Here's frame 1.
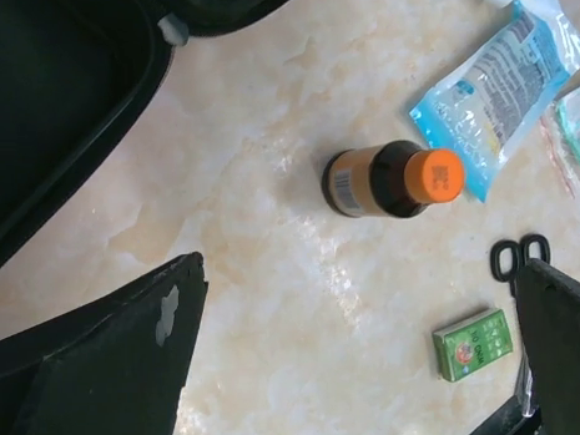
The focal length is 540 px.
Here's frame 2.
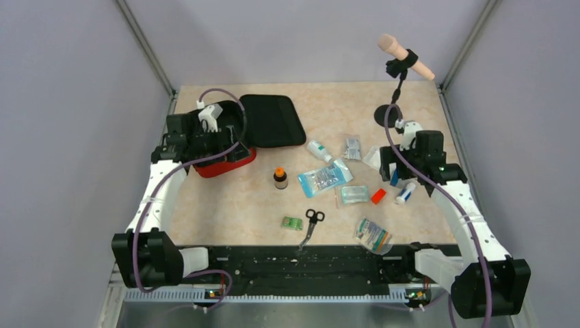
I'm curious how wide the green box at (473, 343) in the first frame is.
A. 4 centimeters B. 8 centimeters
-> A.
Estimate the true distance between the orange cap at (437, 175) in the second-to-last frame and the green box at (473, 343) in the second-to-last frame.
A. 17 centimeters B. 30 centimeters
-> A.
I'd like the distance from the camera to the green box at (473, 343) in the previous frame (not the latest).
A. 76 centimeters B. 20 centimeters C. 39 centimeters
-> C.
